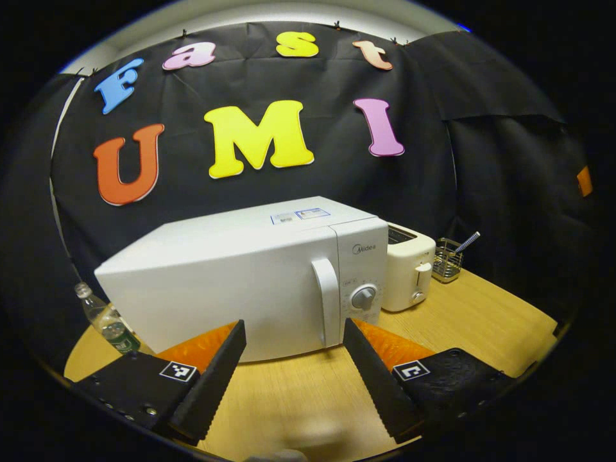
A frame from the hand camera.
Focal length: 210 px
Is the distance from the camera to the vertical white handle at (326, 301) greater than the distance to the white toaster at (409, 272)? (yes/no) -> No.
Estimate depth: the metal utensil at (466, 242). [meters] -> It's 0.39m away.
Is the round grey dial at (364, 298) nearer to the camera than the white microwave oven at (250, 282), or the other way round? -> The white microwave oven, by the look of it.
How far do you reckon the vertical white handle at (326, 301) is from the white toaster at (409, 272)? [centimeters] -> Roughly 20cm.
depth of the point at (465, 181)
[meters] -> I'd estimate 0.76m.
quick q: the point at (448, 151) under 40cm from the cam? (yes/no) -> No.
